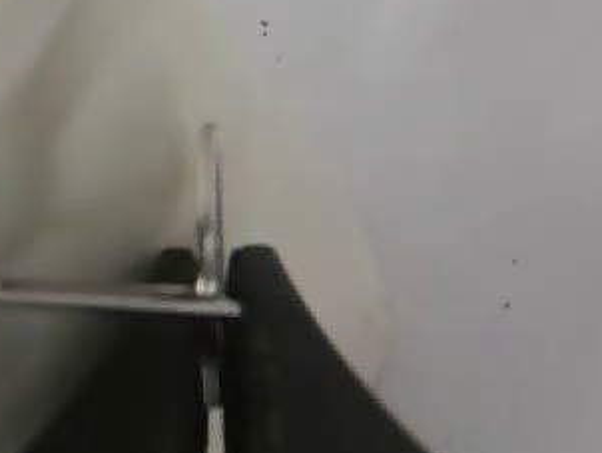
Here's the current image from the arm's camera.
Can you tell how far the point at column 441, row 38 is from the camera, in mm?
214 mm
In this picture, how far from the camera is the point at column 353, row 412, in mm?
85 mm
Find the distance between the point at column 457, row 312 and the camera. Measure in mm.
189 mm
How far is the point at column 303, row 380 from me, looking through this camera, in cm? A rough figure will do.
9 cm
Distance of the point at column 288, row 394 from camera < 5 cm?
No
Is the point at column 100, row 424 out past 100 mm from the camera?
No
